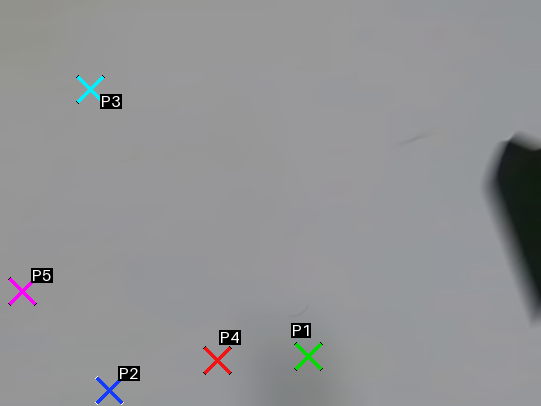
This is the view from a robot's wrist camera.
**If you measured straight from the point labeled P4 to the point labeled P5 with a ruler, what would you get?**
about 2 inches

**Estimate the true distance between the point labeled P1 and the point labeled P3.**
about 5 inches

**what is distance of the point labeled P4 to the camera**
about 8 inches

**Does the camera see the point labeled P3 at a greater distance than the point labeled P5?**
yes

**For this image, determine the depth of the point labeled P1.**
about 8 inches

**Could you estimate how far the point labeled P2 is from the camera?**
about 7 inches

